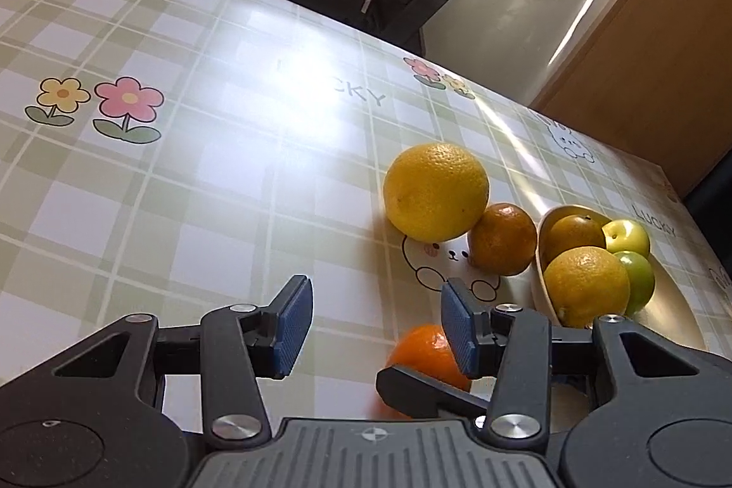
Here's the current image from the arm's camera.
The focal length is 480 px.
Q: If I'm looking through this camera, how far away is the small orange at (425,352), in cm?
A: 17.0
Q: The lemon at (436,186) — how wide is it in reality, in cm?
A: 5.5
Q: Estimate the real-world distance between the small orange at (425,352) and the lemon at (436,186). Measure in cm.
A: 8.7
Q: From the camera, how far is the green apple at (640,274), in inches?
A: 10.7
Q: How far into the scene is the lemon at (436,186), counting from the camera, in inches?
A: 9.1
